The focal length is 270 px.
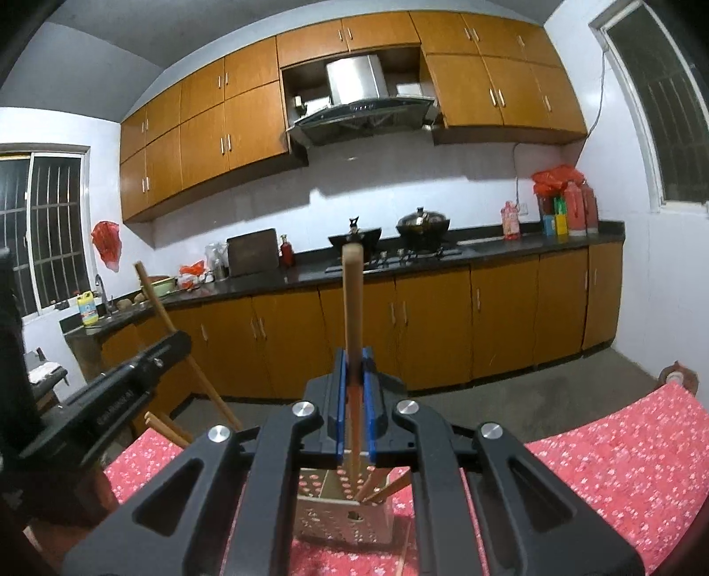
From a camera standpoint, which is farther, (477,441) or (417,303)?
(417,303)

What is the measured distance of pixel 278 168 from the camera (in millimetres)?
1658

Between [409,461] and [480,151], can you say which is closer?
[409,461]

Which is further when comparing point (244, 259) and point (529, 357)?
point (244, 259)

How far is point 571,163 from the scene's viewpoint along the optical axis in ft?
4.665

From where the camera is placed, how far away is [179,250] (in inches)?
79.76

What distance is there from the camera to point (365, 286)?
51.78 inches

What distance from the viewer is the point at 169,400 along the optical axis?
1423 millimetres

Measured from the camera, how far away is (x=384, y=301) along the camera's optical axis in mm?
1322

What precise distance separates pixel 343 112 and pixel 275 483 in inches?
61.63

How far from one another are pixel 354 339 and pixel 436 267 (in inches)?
48.41

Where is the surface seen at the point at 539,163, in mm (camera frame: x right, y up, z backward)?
(1397, 943, -1539)

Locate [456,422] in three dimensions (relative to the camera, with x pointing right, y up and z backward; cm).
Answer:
(50.6, -65.8, -115.9)

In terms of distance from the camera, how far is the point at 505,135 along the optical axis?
139.8 cm

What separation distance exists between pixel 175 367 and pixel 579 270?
2.652 metres

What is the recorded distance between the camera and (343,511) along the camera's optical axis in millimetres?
183

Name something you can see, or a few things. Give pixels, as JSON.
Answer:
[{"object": "red floral-clothed counter", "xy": [621, 465]}]

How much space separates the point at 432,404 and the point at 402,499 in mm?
1165
